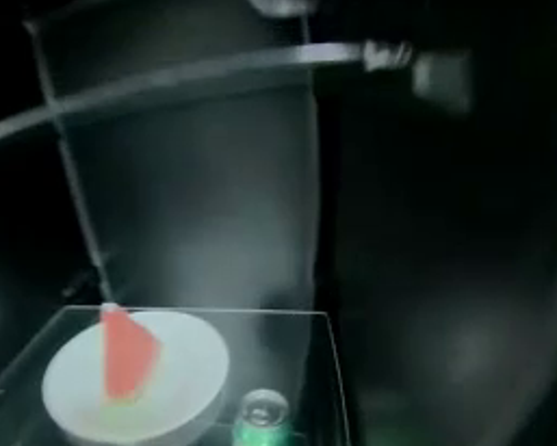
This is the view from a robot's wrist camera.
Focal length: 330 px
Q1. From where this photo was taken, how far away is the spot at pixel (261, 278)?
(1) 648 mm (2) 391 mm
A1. (2)

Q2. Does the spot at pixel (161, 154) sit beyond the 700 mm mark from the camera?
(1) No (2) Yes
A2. (1)

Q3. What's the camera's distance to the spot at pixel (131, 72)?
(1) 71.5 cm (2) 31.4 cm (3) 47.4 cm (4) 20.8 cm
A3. (2)

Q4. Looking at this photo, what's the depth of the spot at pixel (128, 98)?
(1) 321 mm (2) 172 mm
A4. (1)

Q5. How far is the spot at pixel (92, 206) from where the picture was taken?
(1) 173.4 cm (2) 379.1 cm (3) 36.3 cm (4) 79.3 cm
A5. (3)

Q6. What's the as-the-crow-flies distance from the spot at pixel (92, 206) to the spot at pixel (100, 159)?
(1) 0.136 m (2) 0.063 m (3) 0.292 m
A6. (2)

